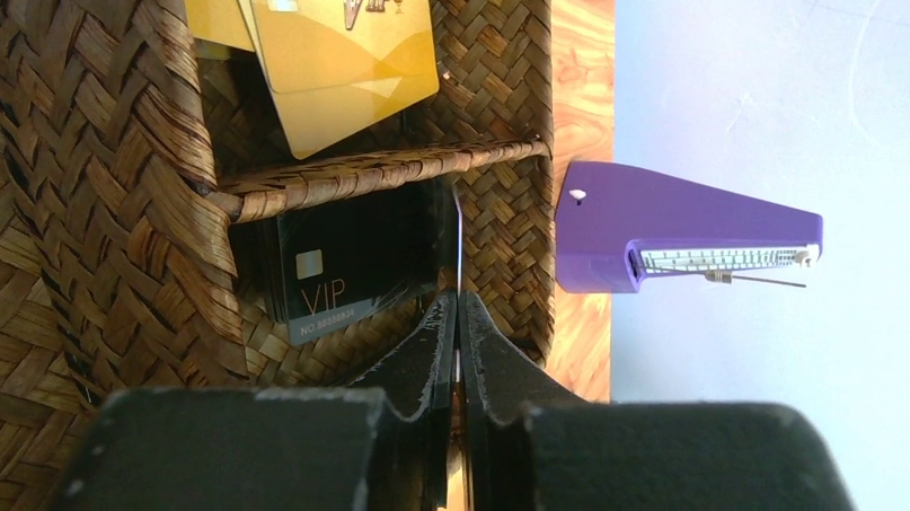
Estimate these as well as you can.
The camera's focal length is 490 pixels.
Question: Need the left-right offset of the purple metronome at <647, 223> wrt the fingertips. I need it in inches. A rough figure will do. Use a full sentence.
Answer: Lining my fingers up with the purple metronome at <647, 223> takes a sideways move of 6 inches right.

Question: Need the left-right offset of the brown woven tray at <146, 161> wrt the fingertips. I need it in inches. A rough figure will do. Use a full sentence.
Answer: Lining my fingers up with the brown woven tray at <146, 161> takes a sideways move of 2 inches left.

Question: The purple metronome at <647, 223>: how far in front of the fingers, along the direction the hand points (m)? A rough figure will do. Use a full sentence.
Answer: Counting only the direction the gripper points, the purple metronome at <647, 223> is ahead of the jaw tips by 0.19 meters.

